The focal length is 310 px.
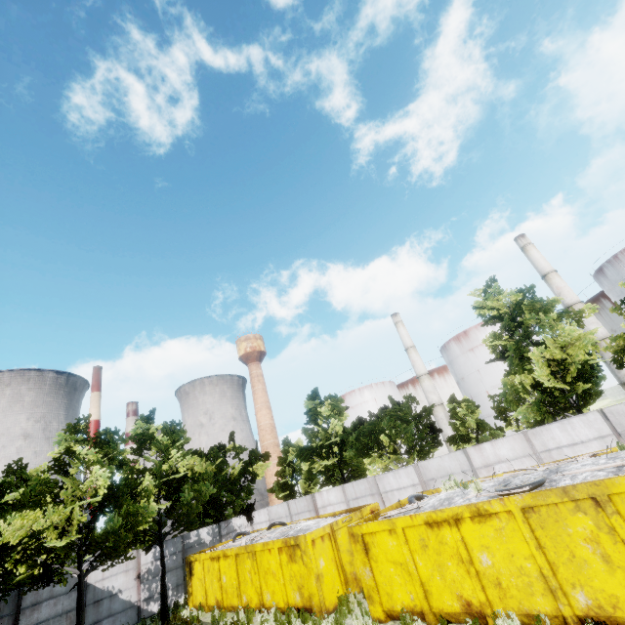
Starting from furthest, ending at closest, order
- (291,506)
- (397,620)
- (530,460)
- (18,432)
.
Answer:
(18,432), (291,506), (530,460), (397,620)

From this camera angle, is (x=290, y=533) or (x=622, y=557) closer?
(x=622, y=557)

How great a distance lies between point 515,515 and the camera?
7.77 meters

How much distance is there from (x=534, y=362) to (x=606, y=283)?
113 feet

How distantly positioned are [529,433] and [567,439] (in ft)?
4.30

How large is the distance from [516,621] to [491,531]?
1.81 meters

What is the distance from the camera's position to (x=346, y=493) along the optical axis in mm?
20156

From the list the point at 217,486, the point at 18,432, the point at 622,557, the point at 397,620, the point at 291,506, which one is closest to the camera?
the point at 622,557

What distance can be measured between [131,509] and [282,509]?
12090 mm

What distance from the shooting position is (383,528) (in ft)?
33.4

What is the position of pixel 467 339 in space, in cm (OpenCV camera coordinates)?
(2203, 382, 4447)

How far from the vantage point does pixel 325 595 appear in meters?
11.8

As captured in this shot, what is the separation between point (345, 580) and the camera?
1254cm

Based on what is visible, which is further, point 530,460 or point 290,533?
point 290,533

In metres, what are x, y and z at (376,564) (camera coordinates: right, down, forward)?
(2.09, 8.27, 10.23)

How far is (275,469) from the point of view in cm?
6850

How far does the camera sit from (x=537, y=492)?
7.52 m

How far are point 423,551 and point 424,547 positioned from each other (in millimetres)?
125

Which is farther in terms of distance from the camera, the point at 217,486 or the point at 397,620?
the point at 217,486

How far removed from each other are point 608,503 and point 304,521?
14108mm

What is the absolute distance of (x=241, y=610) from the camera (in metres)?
14.0

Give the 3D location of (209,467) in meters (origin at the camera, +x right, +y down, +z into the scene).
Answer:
(-8.52, 12.80, 25.84)

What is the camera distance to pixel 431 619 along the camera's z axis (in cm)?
877
